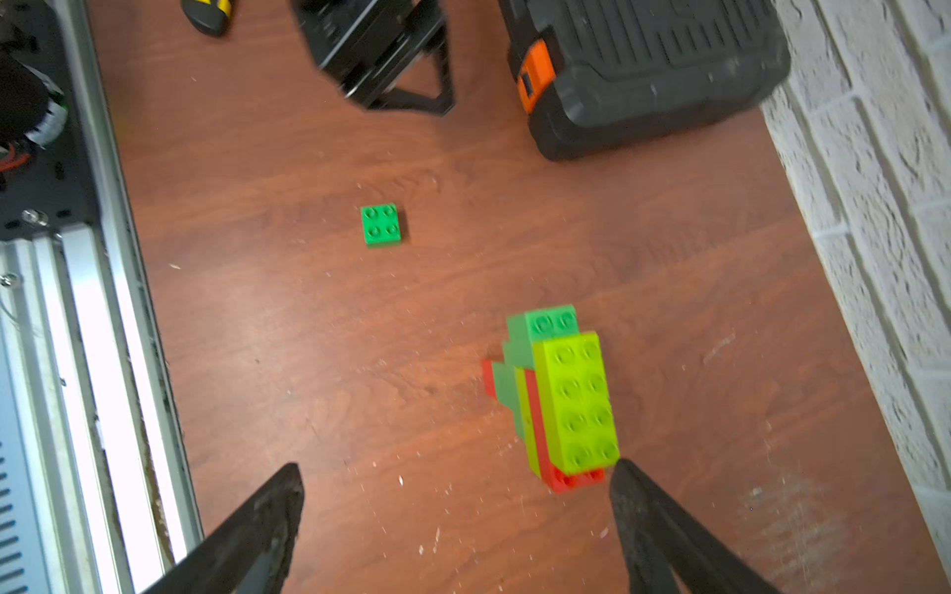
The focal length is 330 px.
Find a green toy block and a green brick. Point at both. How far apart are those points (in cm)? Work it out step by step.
Green toy block: pixel (572, 384), depth ≈ 17.6 cm
Green brick: pixel (540, 324), depth ≈ 19.6 cm
Gap in the image plane ≈ 3.0 cm
Depth gap = 19.6 − 17.6 = 2.0 cm
Total distance = √(gap in the image plane² + depth gap²) = √(3.0² + 2.0²) = 3.6 cm
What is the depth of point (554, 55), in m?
0.297
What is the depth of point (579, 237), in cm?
35.7
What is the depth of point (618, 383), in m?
0.345
